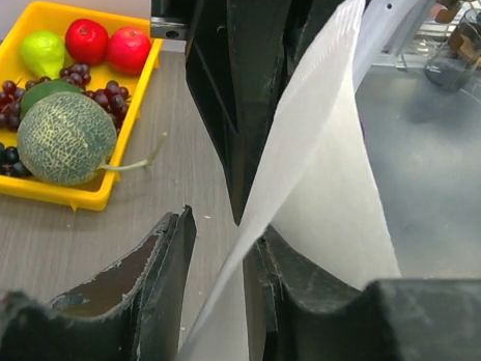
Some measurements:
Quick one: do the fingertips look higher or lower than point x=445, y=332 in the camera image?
higher
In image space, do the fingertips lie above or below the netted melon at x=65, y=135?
below
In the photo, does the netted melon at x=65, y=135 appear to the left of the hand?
yes
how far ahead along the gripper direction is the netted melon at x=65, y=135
around 25.5cm
